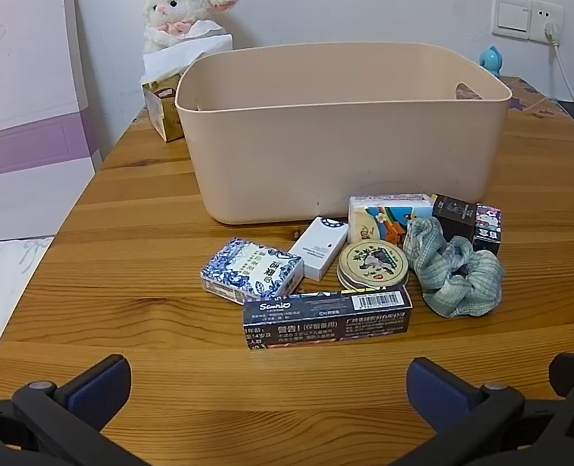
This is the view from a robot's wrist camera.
(1) Can you tell me whether the surface at 514,139 or the beige plastic bin seen at 343,157 is closer to the camera? Format: JSON
Solution: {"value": "beige plastic bin seen at 343,157"}
(2) Which of these is closer to the viewer: the surface at 37,258 or the green fabric scrunchie seen at 456,268? Format: JSON
Solution: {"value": "green fabric scrunchie seen at 456,268"}
(3) The wooden tabletop seen at 157,320 is how far from the camera? (Unit: millimeters) Format: JSON
Solution: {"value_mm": 299}
(4) What depth does the camera see the surface at 77,254 at? (Unit: millimeters) Format: JSON
Solution: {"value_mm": 367}
(5) Depth comparison between the surface at 35,362 and the surface at 128,439: which is farther? Format: JSON
Solution: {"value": "surface at 35,362"}
(6) depth of the surface at 226,264
(Unit: millimeters) Format: JSON
Solution: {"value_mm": 309}
(7) Find the distance between the surface at 120,330 and the camera. (Unit: millimeters) Format: JSON
Solution: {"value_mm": 292}
(8) Can you estimate how far the surface at 226,264 is from the wooden tabletop seen at 157,320? (Unit: millimeters) Format: JSON
Solution: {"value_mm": 67}
